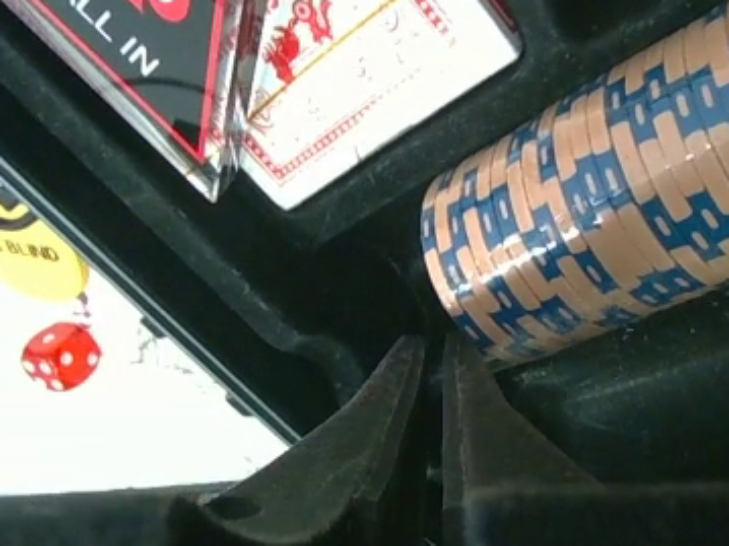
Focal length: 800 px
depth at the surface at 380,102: 14.1 cm
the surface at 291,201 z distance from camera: 16.5 cm
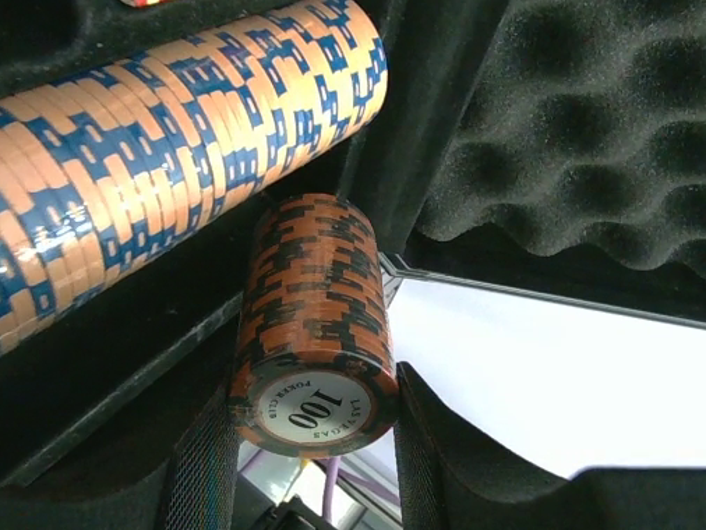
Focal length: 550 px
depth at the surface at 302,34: 13.0 cm
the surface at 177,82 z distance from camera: 10.5 cm
